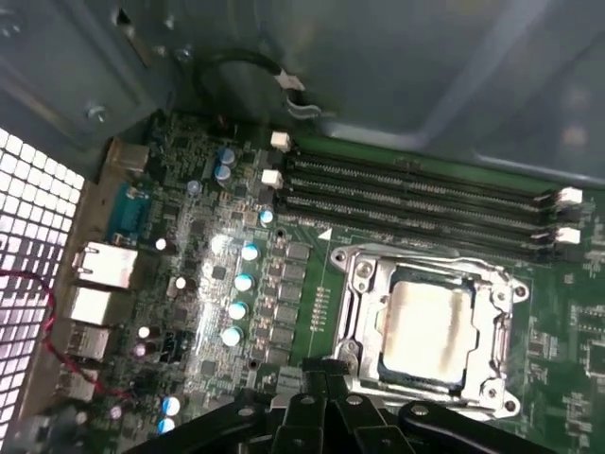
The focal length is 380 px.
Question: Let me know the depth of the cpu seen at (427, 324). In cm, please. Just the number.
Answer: 18.2

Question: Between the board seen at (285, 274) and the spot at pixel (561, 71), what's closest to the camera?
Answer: spot at pixel (561, 71)

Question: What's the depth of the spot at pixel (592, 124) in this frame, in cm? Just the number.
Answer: 15.3

